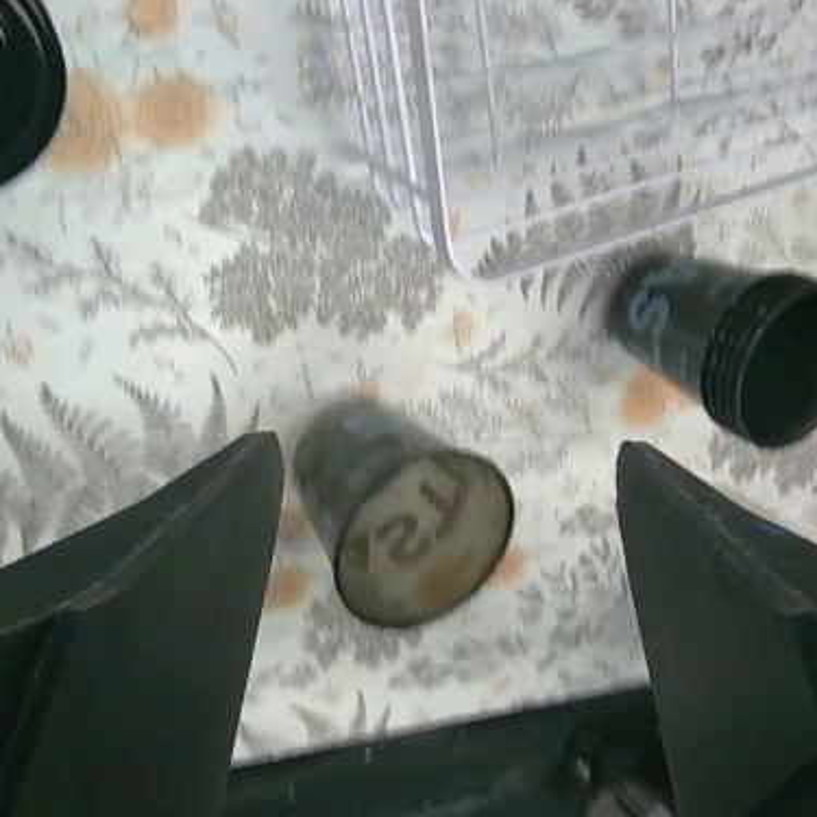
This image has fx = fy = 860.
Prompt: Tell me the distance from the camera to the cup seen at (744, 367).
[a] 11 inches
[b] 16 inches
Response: b

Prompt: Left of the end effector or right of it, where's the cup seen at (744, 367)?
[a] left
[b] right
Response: b

